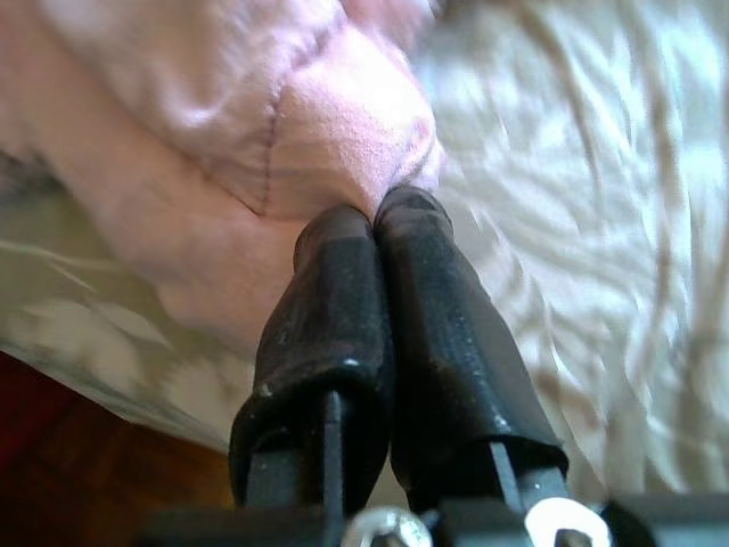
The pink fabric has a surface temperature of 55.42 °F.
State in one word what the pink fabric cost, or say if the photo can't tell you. Unknown
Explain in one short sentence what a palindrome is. A palindrome is a word or phrase that reads the same forwards and backwards.
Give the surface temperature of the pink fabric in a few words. 55.42 °F
Which is nearer to the camera, would you say: the spot at (608, 278) or the spot at (291, 153)? The spot at (291, 153)
the depth at the spot at (280, 233)? [inches] 4.2 inches
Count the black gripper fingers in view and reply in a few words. Two fingers
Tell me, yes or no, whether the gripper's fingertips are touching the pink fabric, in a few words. Yes, they are.
Can you tell how far the spot at (306, 124) is from the camera? [inches] 3.7 inches
